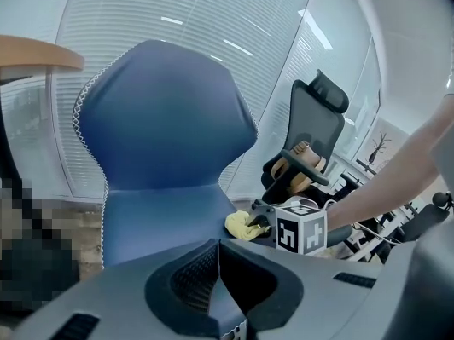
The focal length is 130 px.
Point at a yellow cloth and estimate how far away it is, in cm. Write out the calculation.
Position in the image: (235, 222)
Edges: (227, 215), (257, 235)
Apparent span = √((257 - 227)² + (235 - 215)²) = 36 px
Actual span ≈ 9.4 cm
Distance = focal length × actual span / apparent span = 130 × 9.4 / 36 = 33.9 cm
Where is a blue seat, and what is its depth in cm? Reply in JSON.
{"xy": [162, 119], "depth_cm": 25.8}
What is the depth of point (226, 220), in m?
0.34
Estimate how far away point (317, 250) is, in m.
0.16
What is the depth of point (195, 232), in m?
0.31
